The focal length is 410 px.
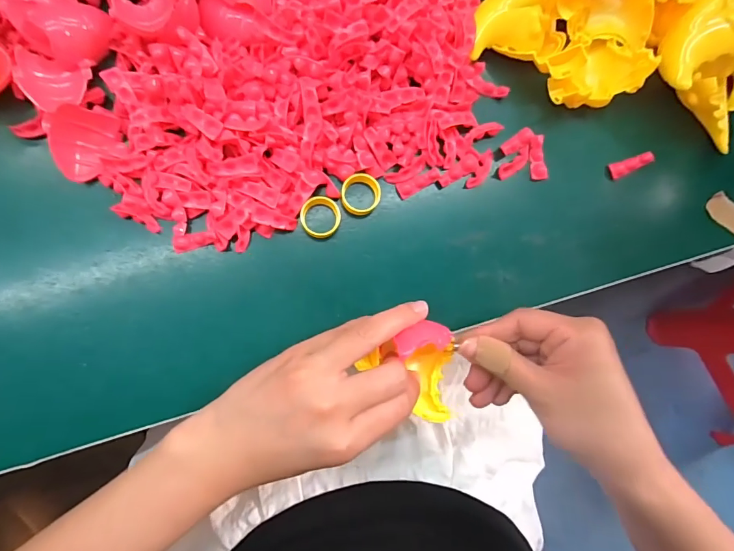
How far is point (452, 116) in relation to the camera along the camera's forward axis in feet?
0.92

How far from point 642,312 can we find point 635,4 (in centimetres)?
100.8

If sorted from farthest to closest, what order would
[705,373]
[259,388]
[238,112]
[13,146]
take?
[705,373], [13,146], [238,112], [259,388]

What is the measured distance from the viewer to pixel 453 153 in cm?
28.3

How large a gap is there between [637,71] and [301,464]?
12.74 inches

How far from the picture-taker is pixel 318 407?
0.20 metres

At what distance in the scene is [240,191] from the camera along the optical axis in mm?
260

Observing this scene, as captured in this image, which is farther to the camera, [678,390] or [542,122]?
[678,390]

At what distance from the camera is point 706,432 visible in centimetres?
108.9

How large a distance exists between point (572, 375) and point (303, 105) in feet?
0.74

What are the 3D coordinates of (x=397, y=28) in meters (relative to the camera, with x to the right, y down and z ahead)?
(0.019, -0.154, 0.262)

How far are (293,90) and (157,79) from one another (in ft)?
0.27

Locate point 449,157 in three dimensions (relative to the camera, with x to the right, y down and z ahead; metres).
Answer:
(0.056, -0.080, 0.282)

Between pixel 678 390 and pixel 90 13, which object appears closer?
pixel 90 13

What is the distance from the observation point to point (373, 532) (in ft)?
0.91

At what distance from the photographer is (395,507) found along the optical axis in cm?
29.5

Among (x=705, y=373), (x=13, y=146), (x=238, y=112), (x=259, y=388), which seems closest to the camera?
(x=259, y=388)

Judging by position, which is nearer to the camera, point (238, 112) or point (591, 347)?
point (591, 347)

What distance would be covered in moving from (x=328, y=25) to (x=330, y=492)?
323 mm

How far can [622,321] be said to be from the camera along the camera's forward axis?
1.11 meters

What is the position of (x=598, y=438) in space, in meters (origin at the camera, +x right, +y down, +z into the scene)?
(0.125, 0.088, 0.225)

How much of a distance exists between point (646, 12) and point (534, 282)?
0.643 ft

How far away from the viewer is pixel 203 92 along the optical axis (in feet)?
0.80
